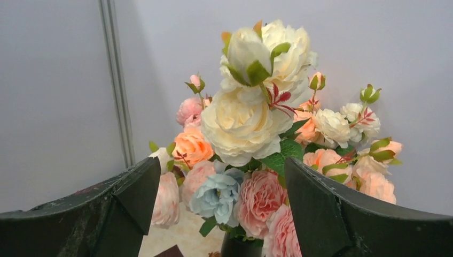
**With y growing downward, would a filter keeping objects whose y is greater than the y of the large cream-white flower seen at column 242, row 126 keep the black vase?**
yes

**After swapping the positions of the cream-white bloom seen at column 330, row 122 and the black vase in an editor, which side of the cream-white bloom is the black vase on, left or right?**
right

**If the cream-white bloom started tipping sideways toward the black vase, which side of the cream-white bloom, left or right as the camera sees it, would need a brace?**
left

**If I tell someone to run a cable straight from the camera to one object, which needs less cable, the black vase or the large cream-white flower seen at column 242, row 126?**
the large cream-white flower

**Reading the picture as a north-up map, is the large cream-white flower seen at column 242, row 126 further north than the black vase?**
yes

